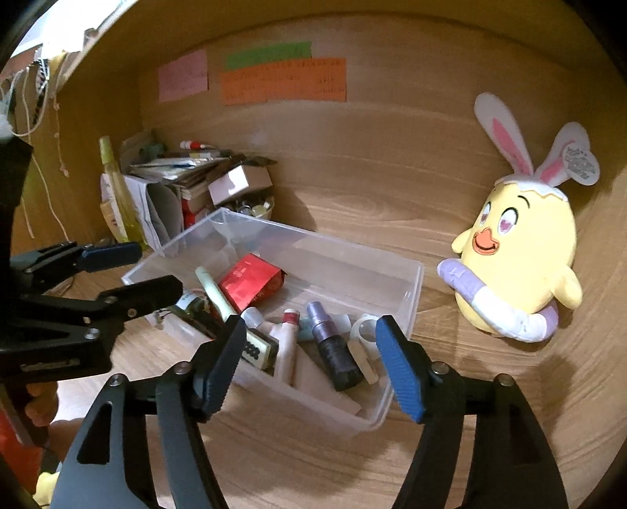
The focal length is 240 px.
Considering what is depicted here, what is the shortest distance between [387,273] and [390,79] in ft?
0.788

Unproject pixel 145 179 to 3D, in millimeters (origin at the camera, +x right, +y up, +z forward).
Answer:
(-240, 118, 281)

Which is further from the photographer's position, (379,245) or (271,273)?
(379,245)

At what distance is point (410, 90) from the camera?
0.226m

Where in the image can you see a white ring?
[363, 327]

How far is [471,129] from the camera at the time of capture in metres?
0.220

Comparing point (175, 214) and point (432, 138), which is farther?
point (175, 214)

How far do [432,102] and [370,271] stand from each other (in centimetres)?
22.6

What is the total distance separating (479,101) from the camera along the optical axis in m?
0.187

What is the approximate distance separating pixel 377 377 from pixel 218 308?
169 millimetres

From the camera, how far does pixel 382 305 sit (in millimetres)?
265

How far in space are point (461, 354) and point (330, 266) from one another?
180 mm

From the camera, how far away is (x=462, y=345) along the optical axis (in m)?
0.217

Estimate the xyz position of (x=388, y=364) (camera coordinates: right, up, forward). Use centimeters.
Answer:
(3.4, -4.4, 9.2)

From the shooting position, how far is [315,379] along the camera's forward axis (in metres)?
0.191

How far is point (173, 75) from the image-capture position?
31.0cm

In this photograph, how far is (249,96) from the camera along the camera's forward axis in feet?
1.001

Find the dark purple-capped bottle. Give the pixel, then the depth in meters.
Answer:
[333,349], 0.188 meters

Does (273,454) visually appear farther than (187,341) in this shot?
No
